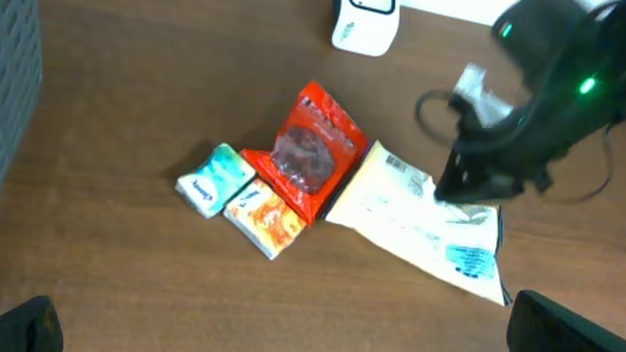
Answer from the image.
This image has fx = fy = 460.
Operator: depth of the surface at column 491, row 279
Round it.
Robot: It's about 0.55 m away.
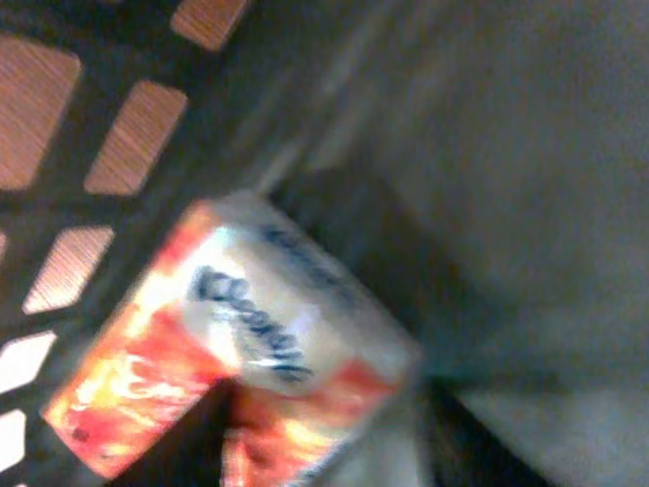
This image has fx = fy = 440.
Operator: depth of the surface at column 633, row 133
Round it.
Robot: It's about 0.08 m away.
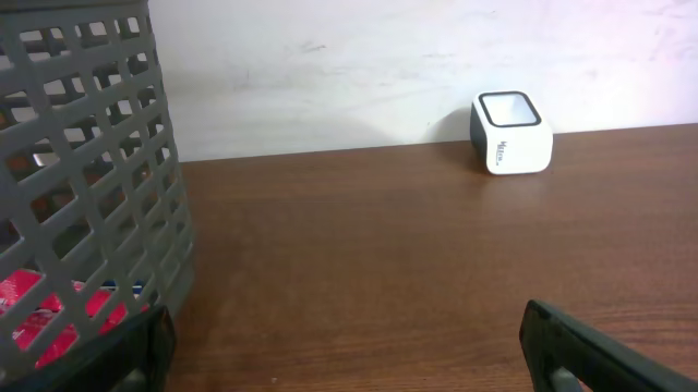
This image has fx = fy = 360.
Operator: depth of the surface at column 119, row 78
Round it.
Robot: It's about 0.24 m away.
